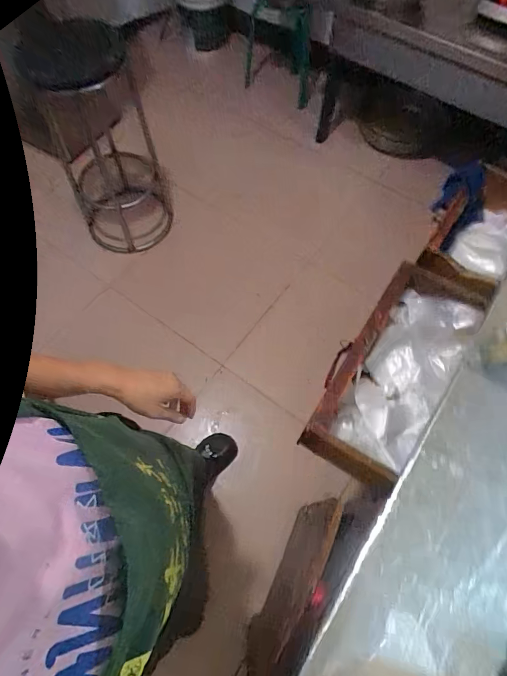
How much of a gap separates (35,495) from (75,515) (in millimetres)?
33

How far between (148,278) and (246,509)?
3.586 ft

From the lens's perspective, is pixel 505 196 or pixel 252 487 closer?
pixel 505 196

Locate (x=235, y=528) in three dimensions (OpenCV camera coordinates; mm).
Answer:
(-55, 593, 1234)

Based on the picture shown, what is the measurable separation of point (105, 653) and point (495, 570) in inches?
19.26

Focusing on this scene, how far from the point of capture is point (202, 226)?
180.9 cm

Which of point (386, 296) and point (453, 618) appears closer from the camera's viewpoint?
point (453, 618)

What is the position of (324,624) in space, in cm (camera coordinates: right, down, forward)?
(8.6, 34.6, 47.9)

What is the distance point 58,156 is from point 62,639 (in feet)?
6.001

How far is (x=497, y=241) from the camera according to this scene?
891 mm

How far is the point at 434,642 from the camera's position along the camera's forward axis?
472 mm

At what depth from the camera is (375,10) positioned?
1.560 m

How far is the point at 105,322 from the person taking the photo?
164.8cm

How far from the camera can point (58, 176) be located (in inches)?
65.48

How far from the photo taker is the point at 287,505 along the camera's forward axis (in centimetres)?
127.4

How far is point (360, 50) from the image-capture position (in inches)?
72.87

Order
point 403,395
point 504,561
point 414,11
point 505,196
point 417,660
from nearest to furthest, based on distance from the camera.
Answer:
point 417,660, point 504,561, point 403,395, point 505,196, point 414,11

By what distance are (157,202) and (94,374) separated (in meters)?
1.361

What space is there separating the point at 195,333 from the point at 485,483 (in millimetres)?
1197

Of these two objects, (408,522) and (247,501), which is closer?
(408,522)

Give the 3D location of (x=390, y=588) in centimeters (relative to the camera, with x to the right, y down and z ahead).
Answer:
(17.3, 31.7, 50.3)

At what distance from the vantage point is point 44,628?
0.217 metres

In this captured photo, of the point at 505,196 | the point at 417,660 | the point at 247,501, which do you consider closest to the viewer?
the point at 417,660
